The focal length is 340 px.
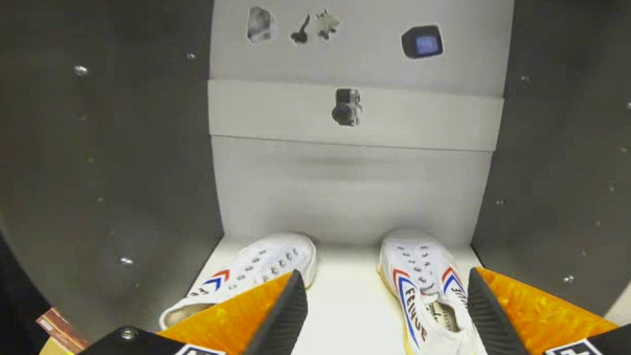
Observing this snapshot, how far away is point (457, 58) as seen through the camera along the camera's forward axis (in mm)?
325

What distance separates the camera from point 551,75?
0.755 feet

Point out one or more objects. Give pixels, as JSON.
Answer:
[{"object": "cabinet", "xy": [89, 90]}]

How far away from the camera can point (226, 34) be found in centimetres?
34.8

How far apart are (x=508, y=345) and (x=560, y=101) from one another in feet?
0.772

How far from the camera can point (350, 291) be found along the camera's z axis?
1.172 ft

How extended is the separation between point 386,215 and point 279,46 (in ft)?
0.850

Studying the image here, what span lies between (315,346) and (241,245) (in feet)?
0.630

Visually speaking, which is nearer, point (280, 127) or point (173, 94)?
point (173, 94)

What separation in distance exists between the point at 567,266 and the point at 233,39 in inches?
16.16

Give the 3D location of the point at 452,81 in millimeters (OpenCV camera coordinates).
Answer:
(147, -119, 336)

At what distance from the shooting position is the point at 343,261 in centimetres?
41.0

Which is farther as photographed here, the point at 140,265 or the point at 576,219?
the point at 140,265

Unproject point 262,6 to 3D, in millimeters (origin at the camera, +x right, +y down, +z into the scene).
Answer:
(-68, -210, 332)

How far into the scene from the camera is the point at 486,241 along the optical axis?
0.373 metres

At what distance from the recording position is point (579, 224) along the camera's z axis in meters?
0.194

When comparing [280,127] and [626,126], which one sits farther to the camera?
[280,127]

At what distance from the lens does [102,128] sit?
0.215 m
